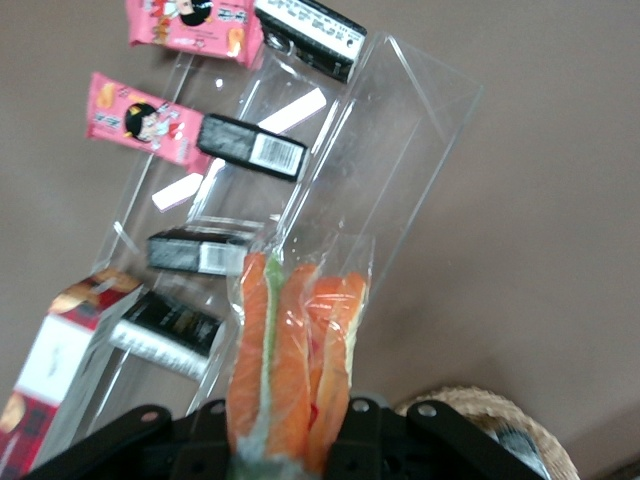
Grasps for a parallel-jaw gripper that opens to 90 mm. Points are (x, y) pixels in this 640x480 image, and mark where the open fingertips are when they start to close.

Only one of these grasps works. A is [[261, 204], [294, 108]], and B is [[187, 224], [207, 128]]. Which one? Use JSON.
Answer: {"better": "A", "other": "finger_hits_object"}

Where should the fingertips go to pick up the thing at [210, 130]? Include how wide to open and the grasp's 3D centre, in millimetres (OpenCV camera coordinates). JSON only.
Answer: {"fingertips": [[250, 184], [270, 116]], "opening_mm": 53, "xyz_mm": [-48, -68, 291]}

